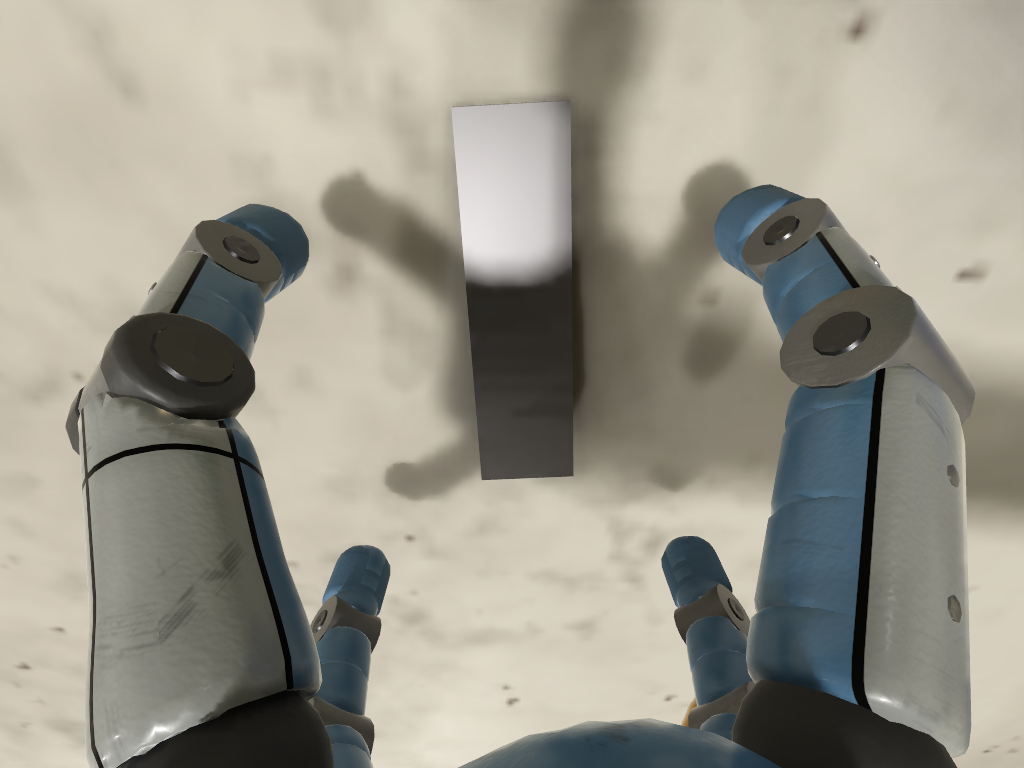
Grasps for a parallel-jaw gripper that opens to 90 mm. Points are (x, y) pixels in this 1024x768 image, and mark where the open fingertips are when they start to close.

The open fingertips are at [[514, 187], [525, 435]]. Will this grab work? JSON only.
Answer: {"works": false, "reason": "too_narrow"}

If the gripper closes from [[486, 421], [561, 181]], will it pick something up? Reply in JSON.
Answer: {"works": false, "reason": "too_narrow"}

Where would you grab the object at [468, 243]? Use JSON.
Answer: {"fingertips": [[431, 318], [607, 309]]}

